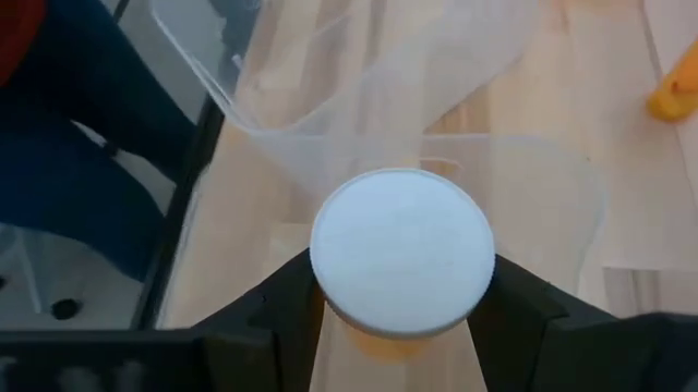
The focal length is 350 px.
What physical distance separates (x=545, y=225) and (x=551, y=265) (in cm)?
2.0

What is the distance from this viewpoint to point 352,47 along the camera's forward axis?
262 mm

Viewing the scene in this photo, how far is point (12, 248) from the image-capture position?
130.2 cm

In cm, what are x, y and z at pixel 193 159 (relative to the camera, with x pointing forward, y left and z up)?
(24.5, 11.2, 2.7)

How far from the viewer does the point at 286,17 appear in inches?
11.52

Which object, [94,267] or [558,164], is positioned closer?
[558,164]

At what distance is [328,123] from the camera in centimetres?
24.0

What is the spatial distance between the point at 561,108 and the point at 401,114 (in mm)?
93

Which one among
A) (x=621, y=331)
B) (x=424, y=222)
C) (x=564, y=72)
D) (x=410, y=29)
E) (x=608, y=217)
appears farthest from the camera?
(x=410, y=29)

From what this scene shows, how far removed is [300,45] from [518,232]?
0.209 meters

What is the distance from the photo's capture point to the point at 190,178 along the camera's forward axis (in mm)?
240

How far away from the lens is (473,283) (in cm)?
7.6

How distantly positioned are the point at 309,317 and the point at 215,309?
0.475 feet

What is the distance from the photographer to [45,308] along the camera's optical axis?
47.20 inches

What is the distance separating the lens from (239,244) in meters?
0.221

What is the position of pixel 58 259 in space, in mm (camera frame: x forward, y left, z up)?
(1301, 1101, -229)

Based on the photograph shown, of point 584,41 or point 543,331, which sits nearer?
point 543,331
